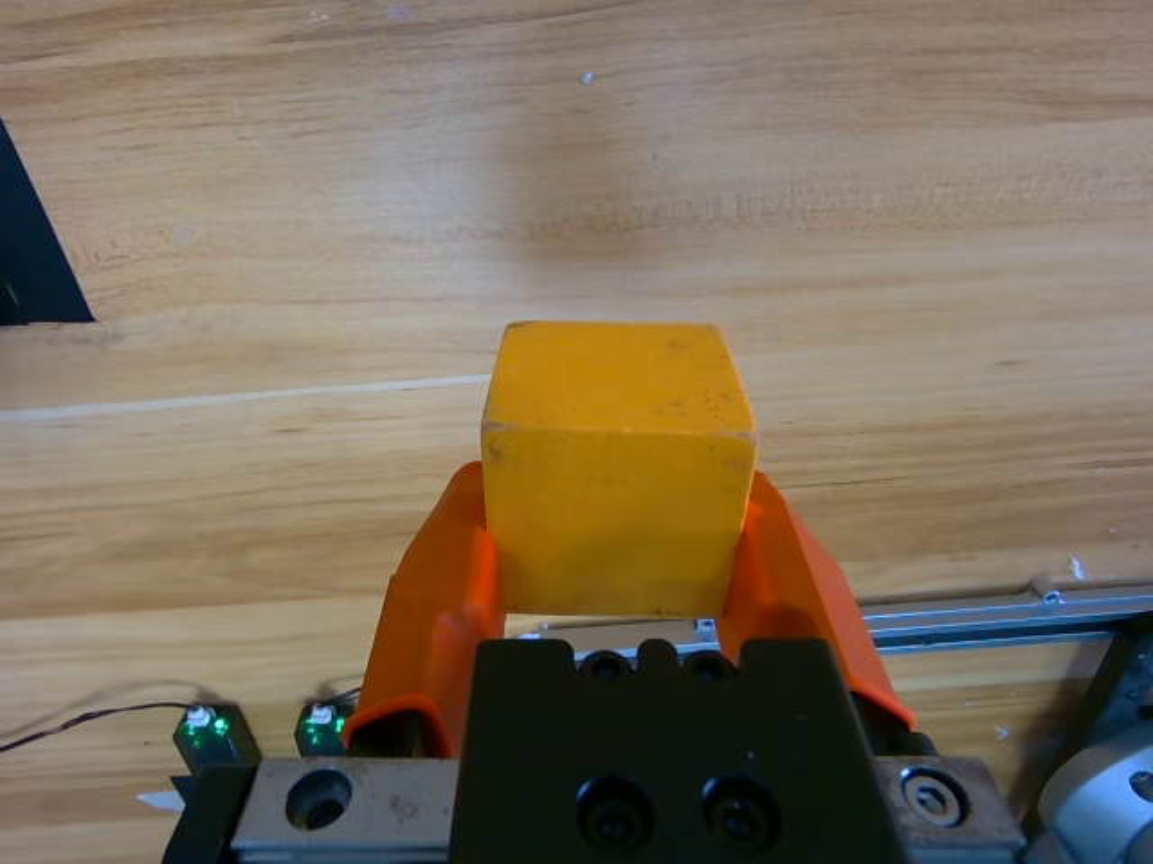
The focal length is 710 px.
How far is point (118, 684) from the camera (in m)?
0.299
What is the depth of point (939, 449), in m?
0.245
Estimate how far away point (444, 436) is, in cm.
23.6
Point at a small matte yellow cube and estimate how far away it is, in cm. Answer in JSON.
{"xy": [618, 432], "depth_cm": 10.8}
